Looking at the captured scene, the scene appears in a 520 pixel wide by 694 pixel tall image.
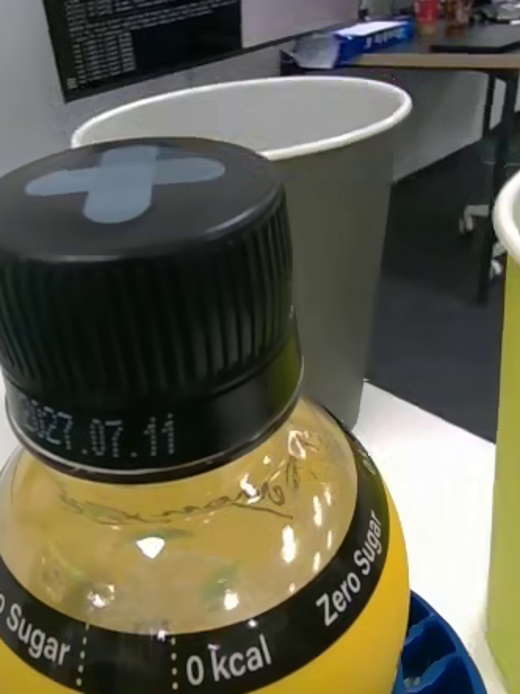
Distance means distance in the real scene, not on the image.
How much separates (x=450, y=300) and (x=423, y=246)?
0.43 meters

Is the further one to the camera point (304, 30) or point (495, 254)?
point (495, 254)

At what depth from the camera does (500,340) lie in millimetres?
1855

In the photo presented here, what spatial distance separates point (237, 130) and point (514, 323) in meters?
0.34

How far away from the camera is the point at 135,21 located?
1441 mm

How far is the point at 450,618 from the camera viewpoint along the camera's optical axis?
0.34m

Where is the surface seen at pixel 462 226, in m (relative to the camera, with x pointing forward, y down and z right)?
(2.489, -0.465, 0.783)

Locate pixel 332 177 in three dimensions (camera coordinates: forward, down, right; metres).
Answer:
(0.329, -0.087, 0.037)

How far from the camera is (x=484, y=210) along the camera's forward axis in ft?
7.94

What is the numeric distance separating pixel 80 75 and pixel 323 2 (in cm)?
83.8

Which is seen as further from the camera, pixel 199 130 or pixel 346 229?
pixel 199 130

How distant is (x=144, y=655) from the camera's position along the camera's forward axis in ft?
0.24

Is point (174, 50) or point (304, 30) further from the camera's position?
point (304, 30)

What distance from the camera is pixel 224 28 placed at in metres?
1.63

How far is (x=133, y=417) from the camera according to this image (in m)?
0.07

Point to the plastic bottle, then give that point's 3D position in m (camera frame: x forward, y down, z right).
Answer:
(179, 569), at (0.075, 0.028, -0.010)

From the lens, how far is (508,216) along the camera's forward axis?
0.22 m

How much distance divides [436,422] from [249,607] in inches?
16.78
